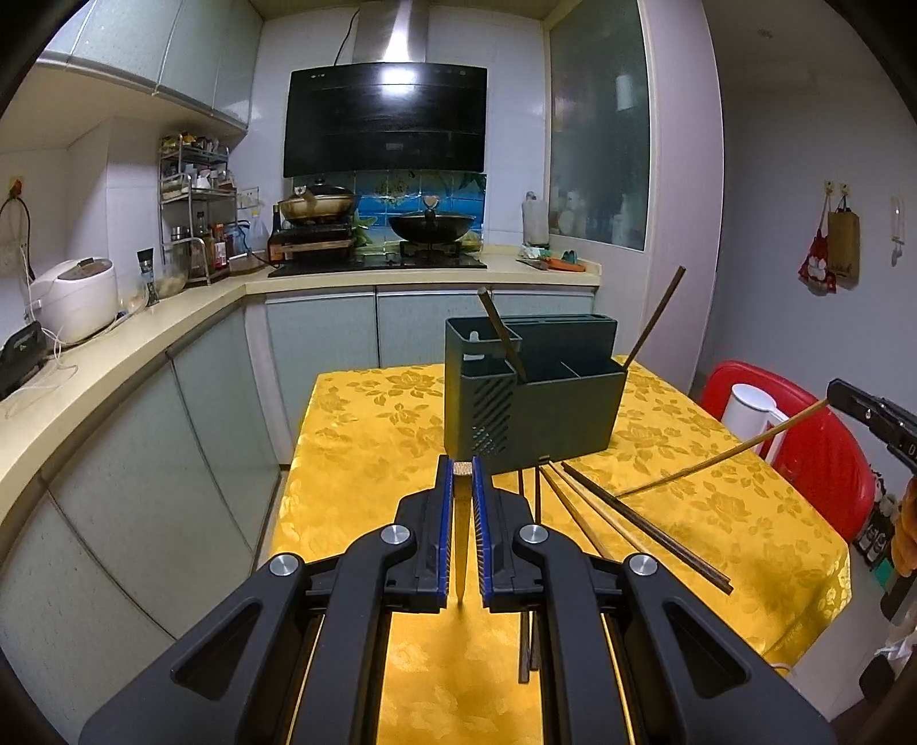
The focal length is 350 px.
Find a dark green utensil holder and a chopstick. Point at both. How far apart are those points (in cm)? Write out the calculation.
Dark green utensil holder: pixel (510, 423), depth ~ 36.7 cm
Chopstick: pixel (657, 534), depth ~ 29.5 cm
Gap in the image plane ~ 18.7 cm
Depth gap = 36.7 - 29.5 = 7.2 cm
Total distance = sqrt(gap in the image plane**2 + depth gap**2) = sqrt(18.7**2 + 7.2**2) = 20.0 cm
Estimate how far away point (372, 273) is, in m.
1.02
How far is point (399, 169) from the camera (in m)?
1.24
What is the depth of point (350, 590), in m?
0.06
